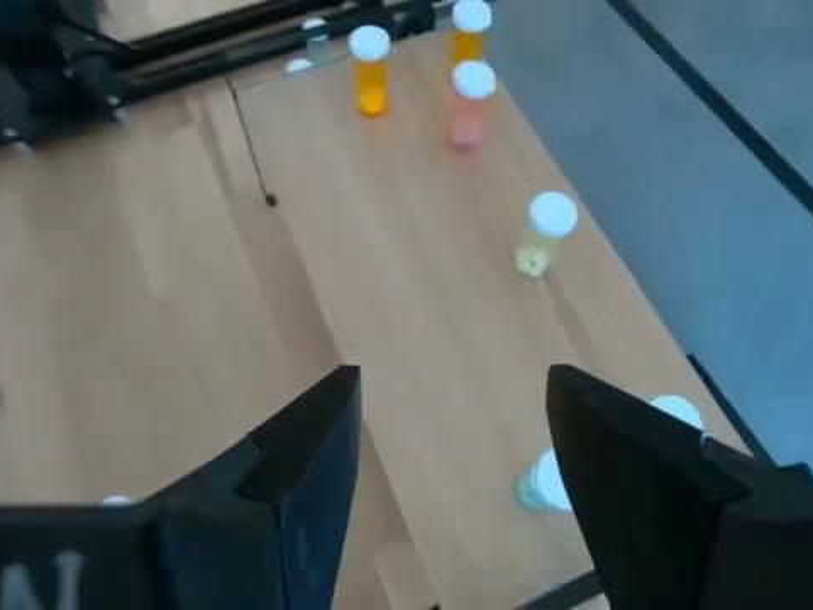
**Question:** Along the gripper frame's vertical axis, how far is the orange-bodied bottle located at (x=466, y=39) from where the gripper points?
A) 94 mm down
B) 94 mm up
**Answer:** B) 94 mm up

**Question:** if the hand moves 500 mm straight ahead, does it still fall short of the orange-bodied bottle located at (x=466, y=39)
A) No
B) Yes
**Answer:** A) No

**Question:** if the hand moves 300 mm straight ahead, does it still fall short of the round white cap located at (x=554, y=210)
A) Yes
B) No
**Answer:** B) No

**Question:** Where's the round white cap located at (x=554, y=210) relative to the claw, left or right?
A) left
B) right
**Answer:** B) right

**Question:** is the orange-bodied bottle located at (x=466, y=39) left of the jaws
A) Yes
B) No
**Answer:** B) No

